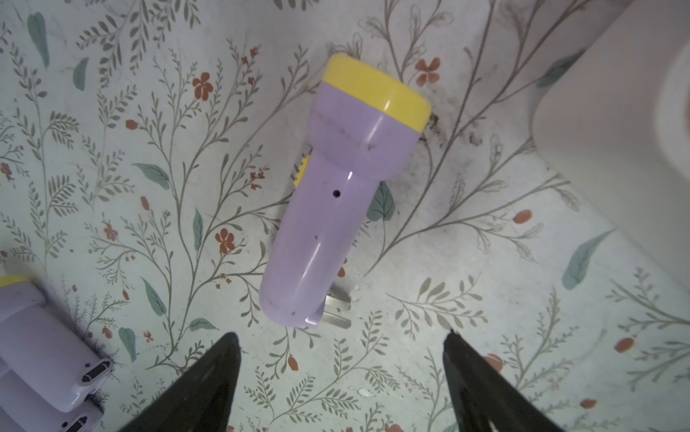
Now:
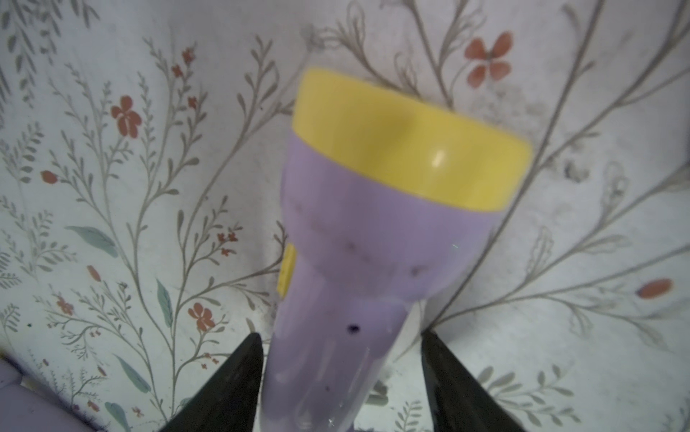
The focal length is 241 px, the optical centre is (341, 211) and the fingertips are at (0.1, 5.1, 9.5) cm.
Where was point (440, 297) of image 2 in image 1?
[397, 223]
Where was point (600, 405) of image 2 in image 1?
[499, 307]
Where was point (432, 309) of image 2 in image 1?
[392, 232]
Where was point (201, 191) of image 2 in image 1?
[245, 140]
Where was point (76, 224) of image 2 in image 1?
[142, 162]
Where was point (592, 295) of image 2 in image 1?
[488, 221]
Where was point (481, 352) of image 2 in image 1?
[423, 266]
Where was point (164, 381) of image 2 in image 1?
[180, 302]
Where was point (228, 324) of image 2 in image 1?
[245, 246]
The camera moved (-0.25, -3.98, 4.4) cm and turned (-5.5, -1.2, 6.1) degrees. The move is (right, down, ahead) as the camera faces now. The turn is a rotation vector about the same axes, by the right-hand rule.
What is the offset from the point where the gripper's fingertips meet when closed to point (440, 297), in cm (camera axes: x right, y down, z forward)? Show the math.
Same point in image 1: (397, 223)
Lens distortion: small
Corrected for the turn = (397, 223) rotated by (5.5, 1.2, -6.1) degrees = (402, 194)
Shift in y = 194 − 297 = -103 px
Pixels from centre = 194 − 211 = -17 px
Depth = (focal length × move down − pixels from centre × move ahead) ÷ shift = (241 × (-3.98) − (-17) × 4.4) ÷ (-103) = (-959.18 − (-74.8)) ÷ (-103) = -884.38 ÷ (-103) = 8.6 cm
Right of the camera ≈ 3.5 cm
Down from the camera ≈ 2.9 cm
From the fingertips = (right, down, depth) − fingertips = (3.5, 2.9, 8.6) − (0.1, 5.1, 9.5) = (3.4, -2.2, -0.9) cm
Between the fingers? no
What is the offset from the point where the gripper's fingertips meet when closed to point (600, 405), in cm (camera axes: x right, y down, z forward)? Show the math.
Same point in image 1: (499, 307)
Lens distortion: small
Corrected for the turn = (499, 307) rotated by (5.5, 1.2, -6.1) degrees = (509, 265)
Shift in y = 265 − 405 = -140 px
Pixels from centre = 265 − 211 = 54 px
Depth = (focal length × move down − pixels from centre × move ahead) ÷ shift = (241 × (-3.98) − 54 × 4.4) ÷ (-140) = (-959.18 − 237.6) ÷ (-140) = -1196.78 ÷ (-140) = 8.5 cm
Right of the camera ≈ 9.1 cm
Down from the camera ≈ 6.3 cm
From the fingertips = (right, down, depth) − fingertips = (9.1, 6.3, 8.5) − (0.1, 5.1, 9.5) = (9.0, 1.2, -1.0) cm
Between the fingers? no
